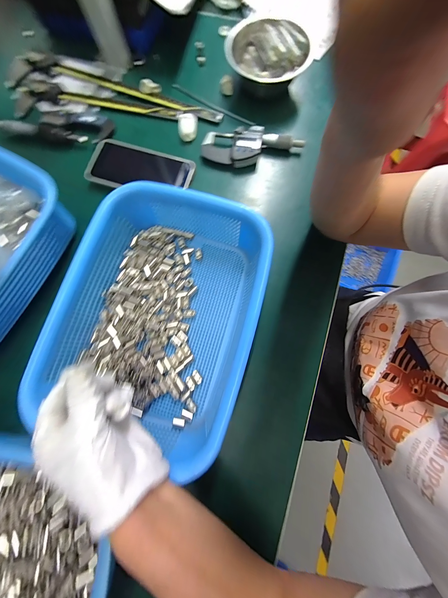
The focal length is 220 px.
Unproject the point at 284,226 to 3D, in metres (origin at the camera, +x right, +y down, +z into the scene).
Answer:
(0.089, -0.105, 0.317)

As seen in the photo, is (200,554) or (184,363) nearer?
(200,554)

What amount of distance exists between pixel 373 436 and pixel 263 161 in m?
0.385

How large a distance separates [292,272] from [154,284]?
0.196 m

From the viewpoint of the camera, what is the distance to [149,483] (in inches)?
6.27

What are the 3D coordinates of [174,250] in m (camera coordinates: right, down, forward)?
(-0.068, -0.067, 0.299)

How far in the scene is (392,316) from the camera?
9.19 inches

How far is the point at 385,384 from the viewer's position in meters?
0.225

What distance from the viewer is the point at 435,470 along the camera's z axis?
0.536 ft

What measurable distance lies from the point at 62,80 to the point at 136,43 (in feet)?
0.479

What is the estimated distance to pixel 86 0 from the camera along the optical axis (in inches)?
12.40

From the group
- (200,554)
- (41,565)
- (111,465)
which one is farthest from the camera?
(41,565)

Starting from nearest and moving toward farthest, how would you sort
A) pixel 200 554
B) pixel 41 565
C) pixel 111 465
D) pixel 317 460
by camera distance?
1. pixel 111 465
2. pixel 200 554
3. pixel 41 565
4. pixel 317 460

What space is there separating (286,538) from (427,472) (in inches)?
38.84

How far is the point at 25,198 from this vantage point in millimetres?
291

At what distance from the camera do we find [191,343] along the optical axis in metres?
0.283

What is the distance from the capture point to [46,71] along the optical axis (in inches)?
15.15

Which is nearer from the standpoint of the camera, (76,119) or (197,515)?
(197,515)

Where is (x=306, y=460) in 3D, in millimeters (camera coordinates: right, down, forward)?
(389, 759, 1018)

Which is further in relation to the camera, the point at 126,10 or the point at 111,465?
the point at 126,10

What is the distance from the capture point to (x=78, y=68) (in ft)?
1.270

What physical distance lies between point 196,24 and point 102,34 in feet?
0.629

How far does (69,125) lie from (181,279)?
321 mm
